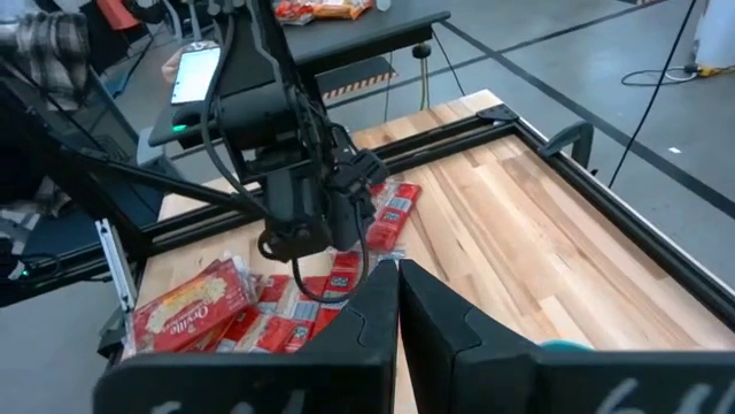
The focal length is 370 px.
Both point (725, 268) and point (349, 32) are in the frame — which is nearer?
point (349, 32)

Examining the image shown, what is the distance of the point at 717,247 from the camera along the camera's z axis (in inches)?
52.88

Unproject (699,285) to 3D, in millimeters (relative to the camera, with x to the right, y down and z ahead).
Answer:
(375, 85, 410)

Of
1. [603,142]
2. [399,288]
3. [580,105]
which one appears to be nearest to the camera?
[399,288]

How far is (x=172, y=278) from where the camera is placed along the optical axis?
628 millimetres

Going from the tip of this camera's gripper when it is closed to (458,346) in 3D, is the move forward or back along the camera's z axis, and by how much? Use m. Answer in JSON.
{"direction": "back", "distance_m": 0.051}

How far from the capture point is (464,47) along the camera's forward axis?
10.088 ft

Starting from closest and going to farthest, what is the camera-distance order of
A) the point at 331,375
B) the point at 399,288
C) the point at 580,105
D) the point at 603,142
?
the point at 331,375
the point at 399,288
the point at 603,142
the point at 580,105

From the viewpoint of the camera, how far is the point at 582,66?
8.058 ft

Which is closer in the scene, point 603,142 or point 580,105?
point 603,142

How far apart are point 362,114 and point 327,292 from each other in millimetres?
2204

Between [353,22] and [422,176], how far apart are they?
19.67 inches

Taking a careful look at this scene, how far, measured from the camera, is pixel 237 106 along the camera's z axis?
0.325m

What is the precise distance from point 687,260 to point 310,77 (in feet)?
2.543

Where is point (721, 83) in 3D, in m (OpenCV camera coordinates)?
(1.953, -0.690, 2.009)

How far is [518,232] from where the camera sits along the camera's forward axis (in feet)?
1.758

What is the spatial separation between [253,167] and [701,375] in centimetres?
35.1

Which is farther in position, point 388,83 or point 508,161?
point 388,83

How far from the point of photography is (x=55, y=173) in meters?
0.534

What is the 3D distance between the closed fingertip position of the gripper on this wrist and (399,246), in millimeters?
463

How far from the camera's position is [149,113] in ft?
11.074

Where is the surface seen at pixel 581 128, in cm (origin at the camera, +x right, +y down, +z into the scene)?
(35.6, -13.4, 60.4)

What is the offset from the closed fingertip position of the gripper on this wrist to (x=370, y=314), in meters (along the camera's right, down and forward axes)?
(-0.010, 0.001, -0.040)

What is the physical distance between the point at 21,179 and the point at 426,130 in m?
1.445

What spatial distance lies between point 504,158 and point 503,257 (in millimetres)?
223

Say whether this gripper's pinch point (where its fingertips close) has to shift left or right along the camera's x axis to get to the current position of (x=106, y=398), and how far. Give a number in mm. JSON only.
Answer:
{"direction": "left", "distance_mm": 35}

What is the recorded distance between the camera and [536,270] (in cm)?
48.4
